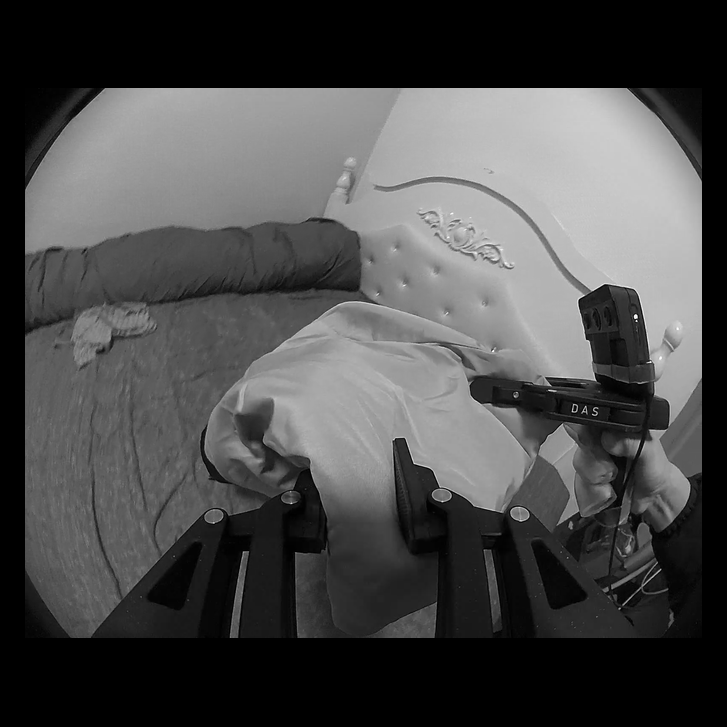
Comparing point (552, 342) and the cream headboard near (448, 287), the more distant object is the cream headboard near (448, 287).
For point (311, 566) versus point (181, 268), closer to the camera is point (311, 566).
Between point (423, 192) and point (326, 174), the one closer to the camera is point (423, 192).
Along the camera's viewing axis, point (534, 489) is 49.8 cm out.
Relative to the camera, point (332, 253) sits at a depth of 83.2 cm.
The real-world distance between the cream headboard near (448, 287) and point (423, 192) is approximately 35.6 cm.
